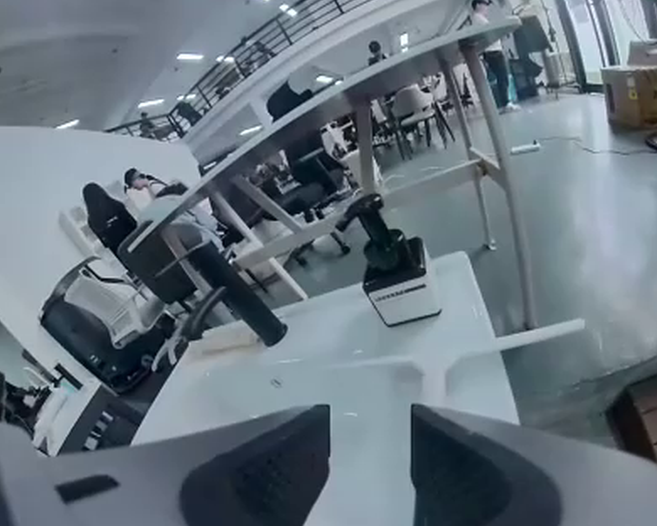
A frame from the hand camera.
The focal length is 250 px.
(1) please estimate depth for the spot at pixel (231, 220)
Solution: approximately 113.3 cm
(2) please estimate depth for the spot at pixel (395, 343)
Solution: approximately 25.5 cm
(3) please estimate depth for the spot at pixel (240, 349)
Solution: approximately 41.3 cm
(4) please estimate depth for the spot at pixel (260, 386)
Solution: approximately 34.8 cm
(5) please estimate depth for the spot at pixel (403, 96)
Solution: approximately 234.9 cm
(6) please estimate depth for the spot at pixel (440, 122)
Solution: approximately 265.7 cm
